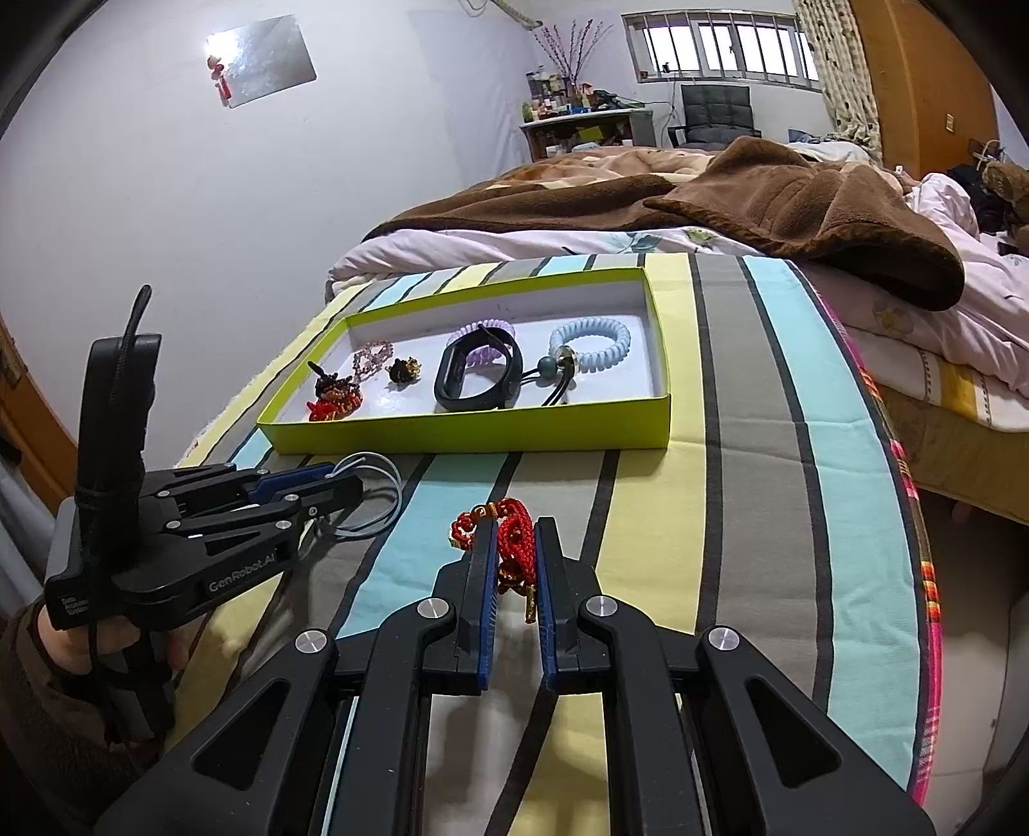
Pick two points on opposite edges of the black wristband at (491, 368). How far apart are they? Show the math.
Actual size ~ 5.4 cm
Edge pixels: (438, 368), (522, 368)
Apparent size = 522 - 438 = 84 px
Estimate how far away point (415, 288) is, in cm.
43.1
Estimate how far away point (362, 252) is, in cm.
72.8
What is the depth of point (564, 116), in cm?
181.3
